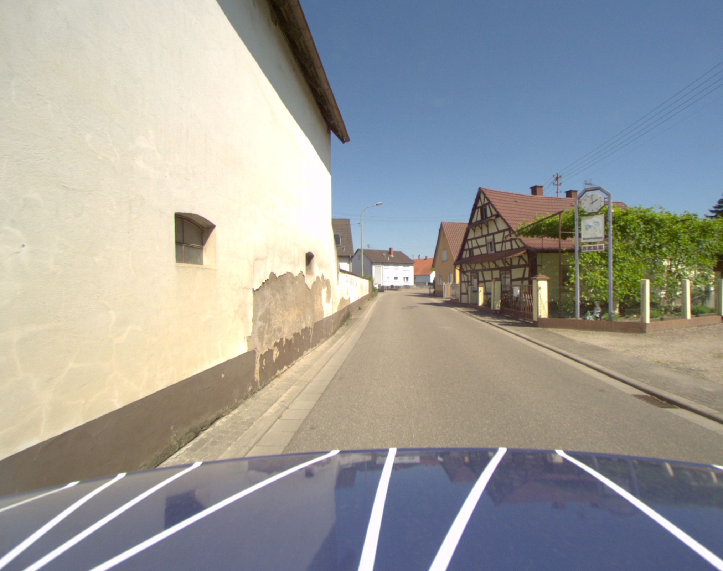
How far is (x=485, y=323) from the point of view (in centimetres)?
1257

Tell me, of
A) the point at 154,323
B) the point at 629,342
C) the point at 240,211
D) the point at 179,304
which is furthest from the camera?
the point at 629,342

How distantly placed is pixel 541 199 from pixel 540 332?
13588 mm

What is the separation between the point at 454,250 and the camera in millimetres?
31681

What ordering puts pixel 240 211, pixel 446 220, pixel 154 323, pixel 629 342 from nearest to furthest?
pixel 154 323
pixel 240 211
pixel 629 342
pixel 446 220

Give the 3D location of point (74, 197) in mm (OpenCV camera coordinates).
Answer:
(-1736, -539, 2184)

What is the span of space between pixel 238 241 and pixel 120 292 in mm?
1750

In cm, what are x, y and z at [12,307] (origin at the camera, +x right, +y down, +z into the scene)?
(-179, 11, 188)

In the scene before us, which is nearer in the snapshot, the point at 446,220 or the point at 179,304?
the point at 179,304

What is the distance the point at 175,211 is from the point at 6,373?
1657mm

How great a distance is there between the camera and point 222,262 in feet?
12.5

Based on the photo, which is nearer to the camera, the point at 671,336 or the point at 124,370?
the point at 124,370

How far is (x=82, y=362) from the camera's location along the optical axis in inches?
87.7

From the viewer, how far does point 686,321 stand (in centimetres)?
876

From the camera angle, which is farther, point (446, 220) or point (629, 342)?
point (446, 220)

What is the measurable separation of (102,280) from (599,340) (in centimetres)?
1024

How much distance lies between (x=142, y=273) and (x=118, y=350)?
600 mm

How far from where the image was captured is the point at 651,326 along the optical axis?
816 centimetres

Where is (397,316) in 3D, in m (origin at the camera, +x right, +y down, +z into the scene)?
(1.86, 1.53, 15.76)

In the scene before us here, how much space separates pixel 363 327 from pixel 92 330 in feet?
33.8

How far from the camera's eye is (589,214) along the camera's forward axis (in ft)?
30.4

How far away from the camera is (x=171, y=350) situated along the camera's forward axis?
2986 mm

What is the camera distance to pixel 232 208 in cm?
403
